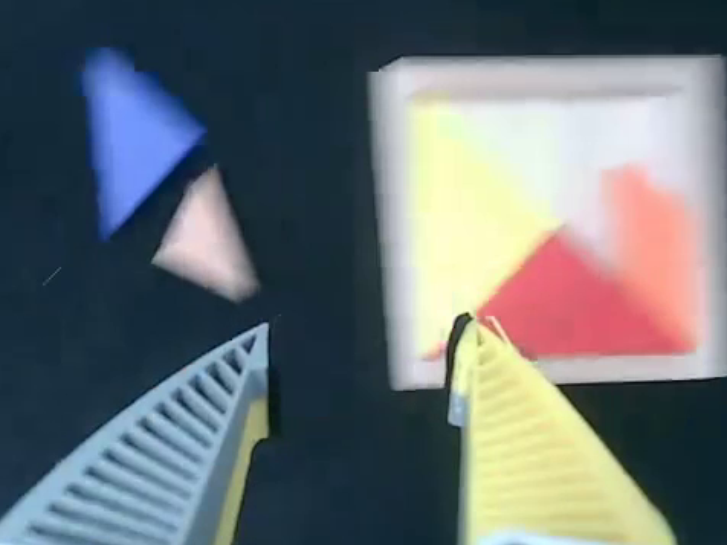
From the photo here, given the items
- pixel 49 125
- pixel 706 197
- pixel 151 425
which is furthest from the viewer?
pixel 706 197

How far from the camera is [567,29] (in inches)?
10.20

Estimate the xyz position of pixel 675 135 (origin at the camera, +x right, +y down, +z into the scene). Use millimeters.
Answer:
(116, -51, 267)

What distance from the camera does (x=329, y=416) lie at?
0.863ft

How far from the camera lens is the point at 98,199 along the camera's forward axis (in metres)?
0.245

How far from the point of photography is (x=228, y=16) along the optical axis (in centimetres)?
24.5

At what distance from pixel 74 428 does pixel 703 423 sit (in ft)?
0.777

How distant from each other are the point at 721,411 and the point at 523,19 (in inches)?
6.58

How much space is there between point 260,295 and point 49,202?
83 mm

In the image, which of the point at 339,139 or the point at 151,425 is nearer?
the point at 151,425

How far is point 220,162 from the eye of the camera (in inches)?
9.81

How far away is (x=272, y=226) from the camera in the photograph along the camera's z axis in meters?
0.254

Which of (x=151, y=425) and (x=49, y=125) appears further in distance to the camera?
(x=49, y=125)

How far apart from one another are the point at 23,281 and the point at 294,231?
3.92 inches

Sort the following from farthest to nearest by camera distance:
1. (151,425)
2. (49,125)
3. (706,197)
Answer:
(706,197), (49,125), (151,425)

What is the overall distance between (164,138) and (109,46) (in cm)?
3.8

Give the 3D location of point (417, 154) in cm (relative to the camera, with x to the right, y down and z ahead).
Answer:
(2.0, -4.3, 25.5)

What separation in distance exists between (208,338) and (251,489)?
59mm

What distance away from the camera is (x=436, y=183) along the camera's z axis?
257 mm

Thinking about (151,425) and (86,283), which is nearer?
(151,425)

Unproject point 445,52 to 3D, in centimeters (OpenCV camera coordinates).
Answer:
(3.0, -8.1, 25.5)

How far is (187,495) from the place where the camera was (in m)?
0.087

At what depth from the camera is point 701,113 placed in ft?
0.877
